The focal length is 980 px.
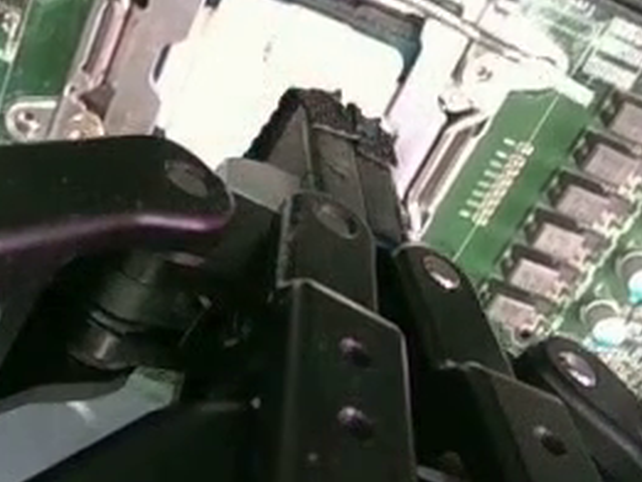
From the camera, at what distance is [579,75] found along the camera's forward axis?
202 millimetres

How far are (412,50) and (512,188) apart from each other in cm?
4.2

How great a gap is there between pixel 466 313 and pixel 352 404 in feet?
0.12

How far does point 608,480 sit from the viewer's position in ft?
0.35

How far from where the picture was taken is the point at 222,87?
0.640 ft

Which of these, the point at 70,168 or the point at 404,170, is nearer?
the point at 70,168

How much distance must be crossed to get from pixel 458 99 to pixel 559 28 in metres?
0.02

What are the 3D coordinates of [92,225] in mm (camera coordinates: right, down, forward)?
(-22, -2, 94)

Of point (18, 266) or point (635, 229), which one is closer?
point (18, 266)

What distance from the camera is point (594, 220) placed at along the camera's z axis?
21.4 centimetres

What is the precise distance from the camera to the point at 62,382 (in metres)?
0.10

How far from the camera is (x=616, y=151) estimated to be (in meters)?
0.20

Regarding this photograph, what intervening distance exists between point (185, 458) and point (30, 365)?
0.03 m

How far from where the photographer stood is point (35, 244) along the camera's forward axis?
8.8cm

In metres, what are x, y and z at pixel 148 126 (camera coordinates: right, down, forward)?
(-0.036, -0.024, 0.201)

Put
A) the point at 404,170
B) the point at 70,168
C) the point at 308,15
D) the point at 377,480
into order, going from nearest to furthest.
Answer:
the point at 377,480 < the point at 70,168 < the point at 308,15 < the point at 404,170

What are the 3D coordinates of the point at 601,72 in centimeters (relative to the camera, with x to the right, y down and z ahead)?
(5.7, -3.5, 20.2)

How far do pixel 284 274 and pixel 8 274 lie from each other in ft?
0.10

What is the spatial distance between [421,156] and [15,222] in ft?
0.43

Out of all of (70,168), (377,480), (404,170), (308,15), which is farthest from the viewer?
(404,170)

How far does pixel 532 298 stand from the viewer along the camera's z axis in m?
0.23

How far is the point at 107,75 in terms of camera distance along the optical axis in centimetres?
19.6

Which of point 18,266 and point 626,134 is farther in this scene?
point 626,134
